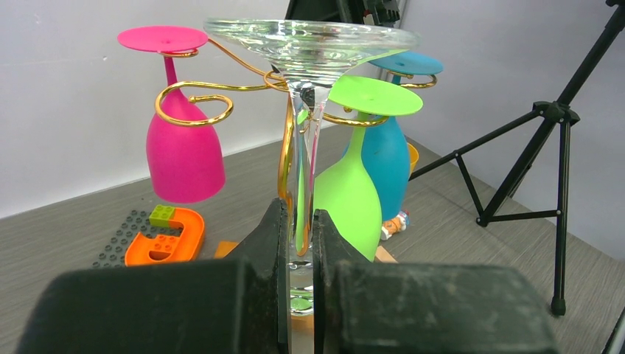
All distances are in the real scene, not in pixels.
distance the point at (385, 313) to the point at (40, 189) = 0.713 m
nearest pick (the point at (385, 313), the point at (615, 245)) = The point at (385, 313)
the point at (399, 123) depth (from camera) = 0.983 m
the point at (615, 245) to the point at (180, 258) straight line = 0.847 m
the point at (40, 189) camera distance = 0.553 m
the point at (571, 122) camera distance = 0.505 m
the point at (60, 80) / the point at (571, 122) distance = 0.814 m
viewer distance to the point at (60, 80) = 0.493 m
